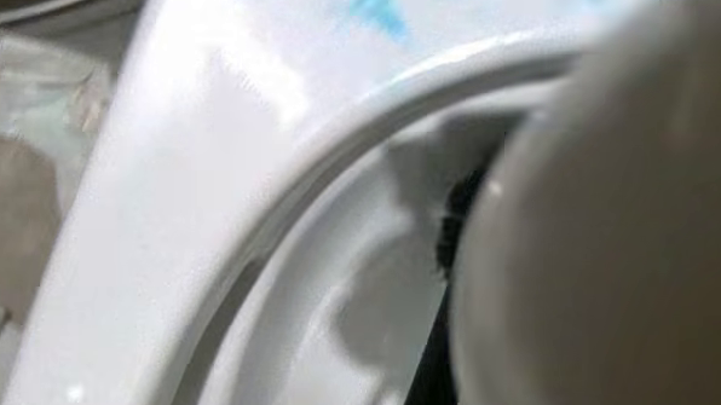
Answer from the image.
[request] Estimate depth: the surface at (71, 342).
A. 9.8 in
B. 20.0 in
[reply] A
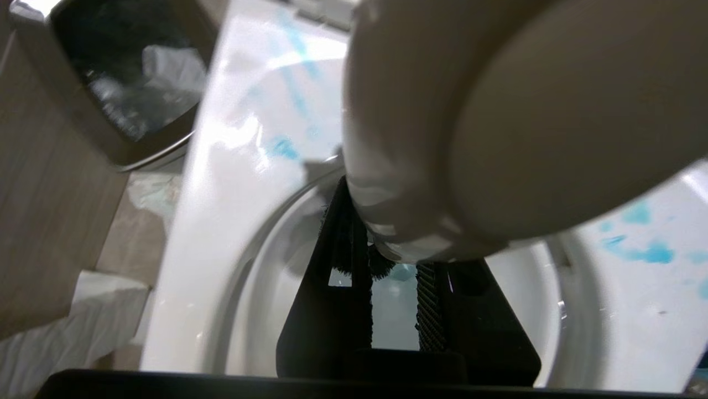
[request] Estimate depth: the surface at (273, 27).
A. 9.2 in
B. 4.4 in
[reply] A
